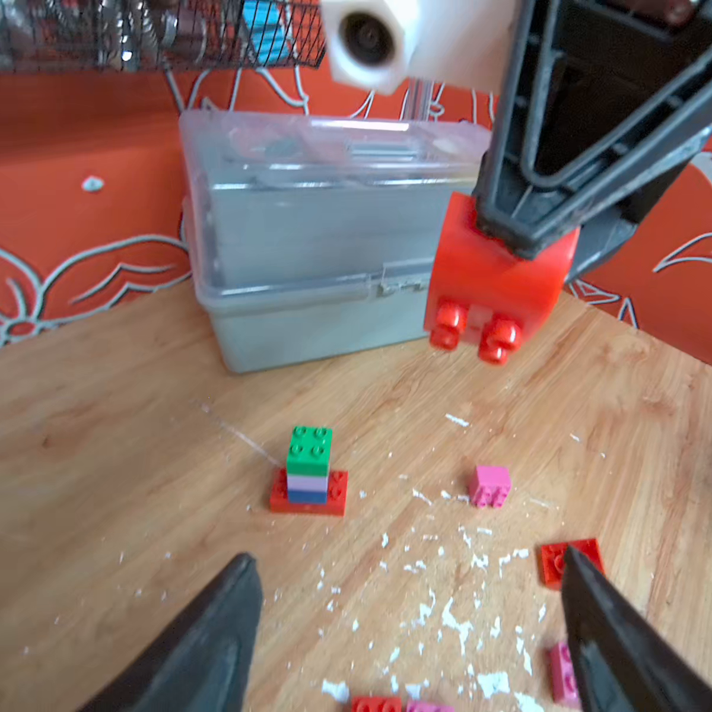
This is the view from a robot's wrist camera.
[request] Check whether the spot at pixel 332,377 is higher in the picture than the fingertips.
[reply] Yes
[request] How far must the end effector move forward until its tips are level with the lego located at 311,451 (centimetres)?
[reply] About 18.0 centimetres
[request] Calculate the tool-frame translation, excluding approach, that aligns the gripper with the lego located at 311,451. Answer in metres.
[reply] 0.072 metres left; 0.121 metres down
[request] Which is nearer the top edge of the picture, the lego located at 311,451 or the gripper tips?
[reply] The lego located at 311,451
